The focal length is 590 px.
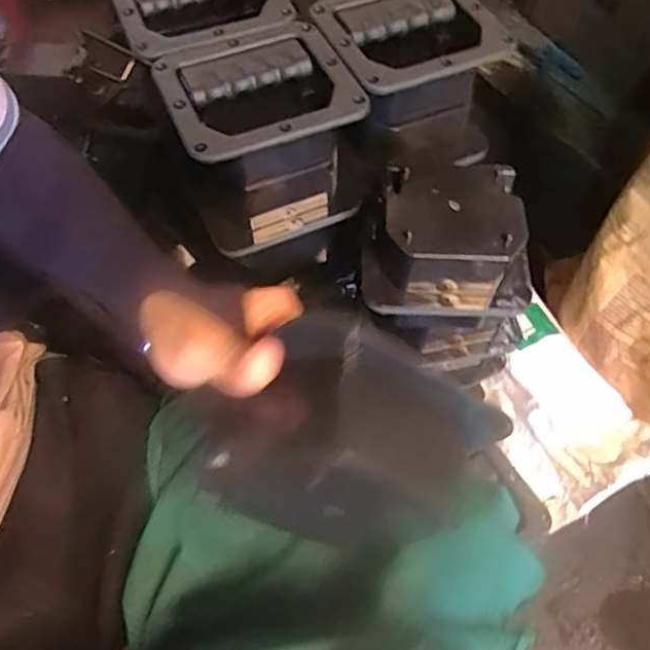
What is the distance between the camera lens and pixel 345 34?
0.522 m

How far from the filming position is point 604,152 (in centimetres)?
113.8

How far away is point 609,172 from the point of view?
112.3 centimetres

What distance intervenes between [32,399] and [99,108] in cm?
58.1

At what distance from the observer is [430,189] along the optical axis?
0.509 m

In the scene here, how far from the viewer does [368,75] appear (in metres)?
0.487

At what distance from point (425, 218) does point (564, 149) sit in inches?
32.55

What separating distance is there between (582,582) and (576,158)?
0.775 metres

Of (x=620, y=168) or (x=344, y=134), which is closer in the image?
(x=344, y=134)

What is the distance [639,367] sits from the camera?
0.817 meters

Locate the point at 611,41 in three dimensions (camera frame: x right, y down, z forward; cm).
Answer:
(62.0, -61.4, 126.4)

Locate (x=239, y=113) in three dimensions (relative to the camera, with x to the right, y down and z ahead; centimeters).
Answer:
(-8.2, -20.3, 56.0)

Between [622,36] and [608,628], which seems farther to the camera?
[622,36]

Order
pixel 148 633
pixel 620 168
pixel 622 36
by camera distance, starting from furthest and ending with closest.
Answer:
pixel 622 36 > pixel 620 168 > pixel 148 633

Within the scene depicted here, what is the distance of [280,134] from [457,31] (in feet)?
0.780

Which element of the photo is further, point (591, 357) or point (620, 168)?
point (620, 168)

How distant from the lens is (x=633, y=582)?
819 mm

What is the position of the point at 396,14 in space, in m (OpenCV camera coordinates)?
(0.067, -0.291, 0.547)

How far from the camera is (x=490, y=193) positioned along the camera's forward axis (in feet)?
1.660

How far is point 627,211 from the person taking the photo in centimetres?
76.9

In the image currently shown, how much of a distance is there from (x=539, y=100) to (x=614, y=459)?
31.83 inches

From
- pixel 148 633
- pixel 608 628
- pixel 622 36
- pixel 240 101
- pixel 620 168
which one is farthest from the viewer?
pixel 622 36

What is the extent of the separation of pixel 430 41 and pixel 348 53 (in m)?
0.124
